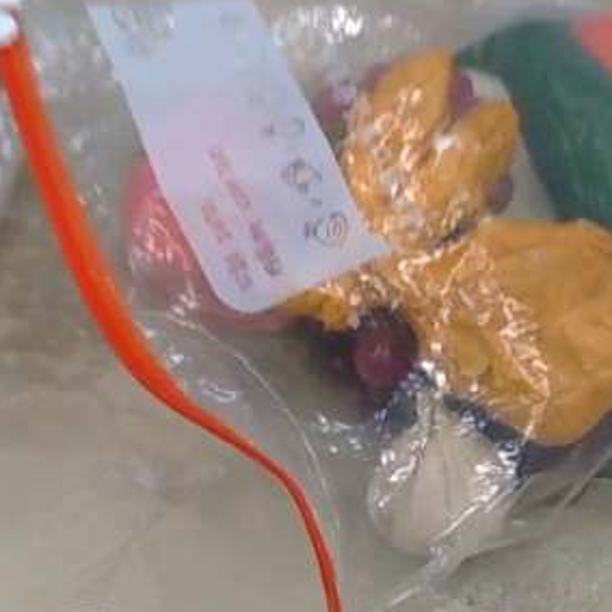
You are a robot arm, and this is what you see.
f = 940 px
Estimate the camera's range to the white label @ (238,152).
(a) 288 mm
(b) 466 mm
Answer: a
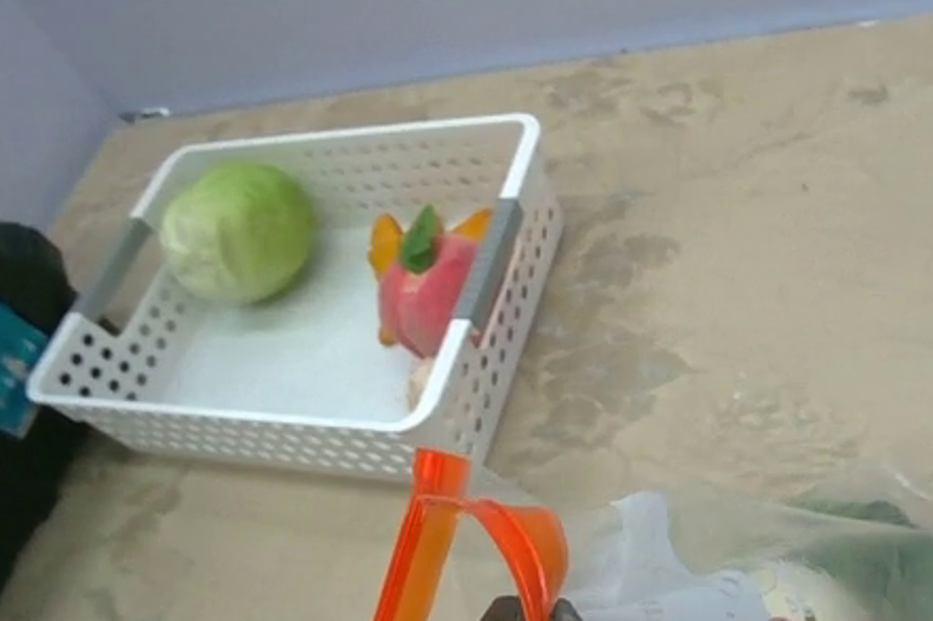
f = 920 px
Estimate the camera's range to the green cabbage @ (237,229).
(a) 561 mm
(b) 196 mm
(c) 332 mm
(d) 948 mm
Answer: a
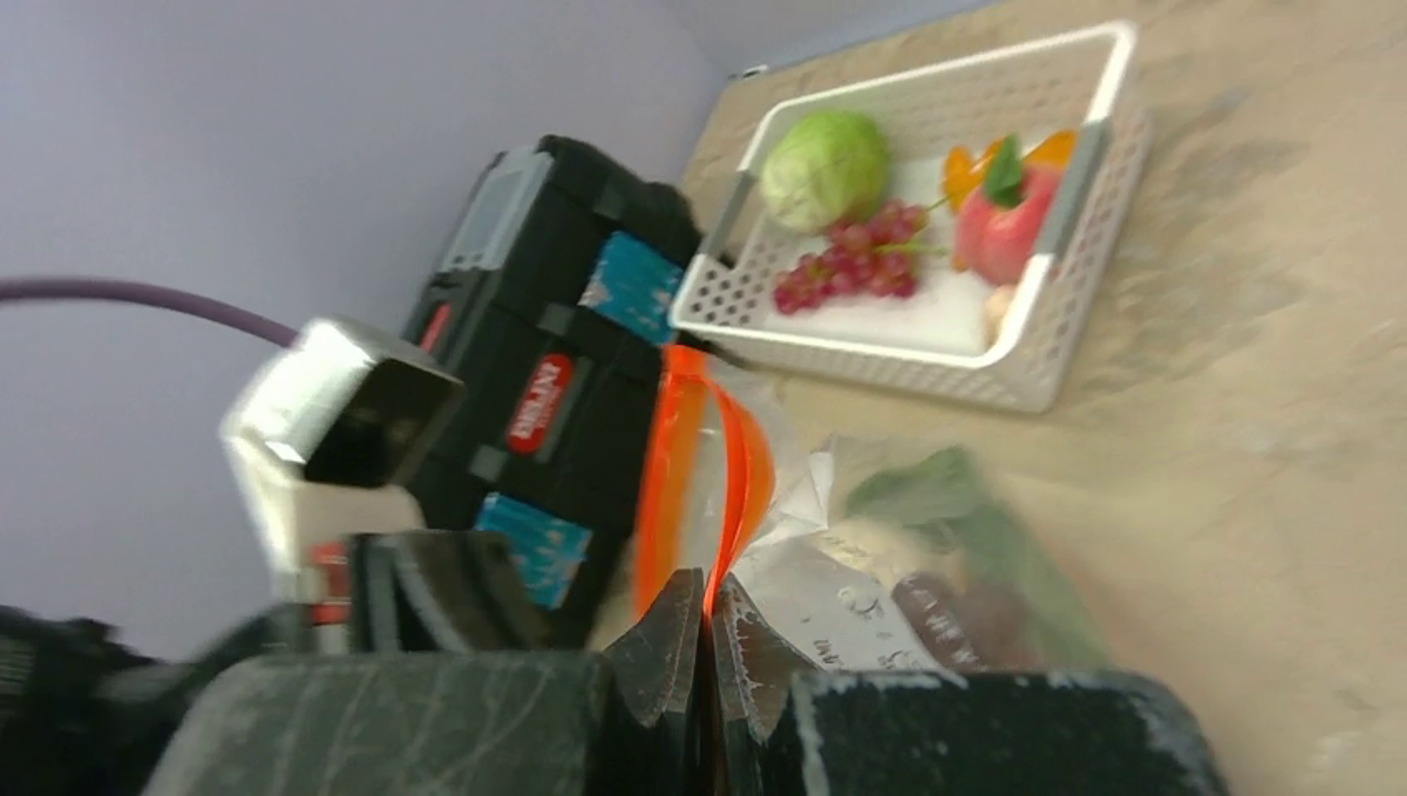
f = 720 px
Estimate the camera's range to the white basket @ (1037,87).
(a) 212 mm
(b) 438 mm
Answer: b
